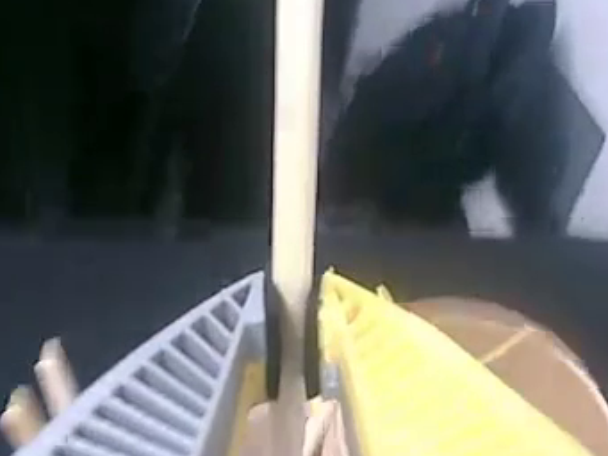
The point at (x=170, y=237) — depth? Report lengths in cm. approximately 52.5 cm
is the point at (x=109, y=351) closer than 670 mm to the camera yes
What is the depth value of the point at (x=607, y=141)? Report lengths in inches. approximately 42.3 in
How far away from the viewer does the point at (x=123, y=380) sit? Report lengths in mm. approximately 100 mm
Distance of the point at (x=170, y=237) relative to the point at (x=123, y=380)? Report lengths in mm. approximately 430 mm
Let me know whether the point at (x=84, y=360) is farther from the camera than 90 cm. no
